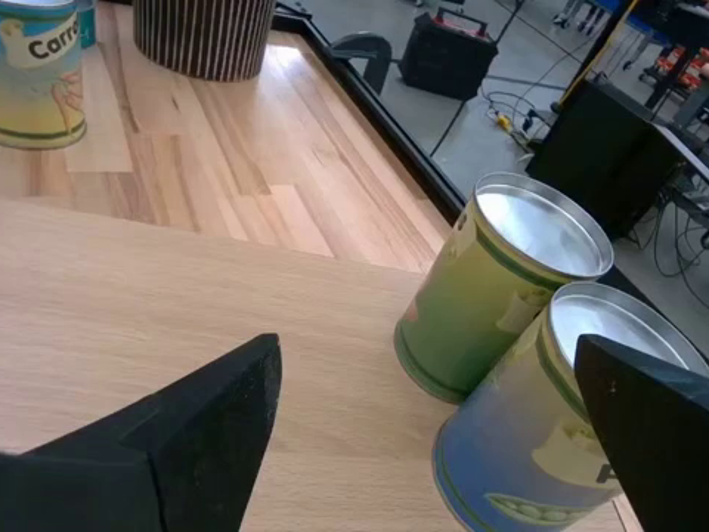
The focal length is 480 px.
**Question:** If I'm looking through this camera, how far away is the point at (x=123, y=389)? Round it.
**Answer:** 8 inches

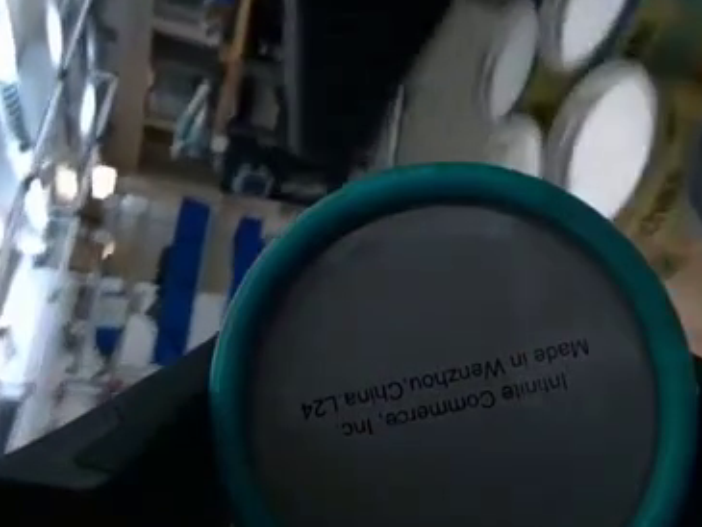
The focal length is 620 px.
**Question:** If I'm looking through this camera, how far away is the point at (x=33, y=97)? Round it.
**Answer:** 177 inches

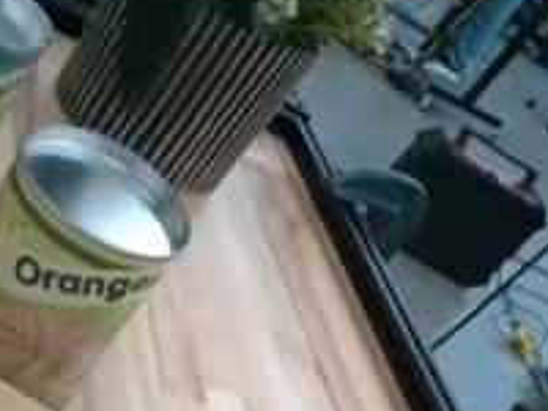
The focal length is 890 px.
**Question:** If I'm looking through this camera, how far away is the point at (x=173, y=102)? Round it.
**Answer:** 20 inches

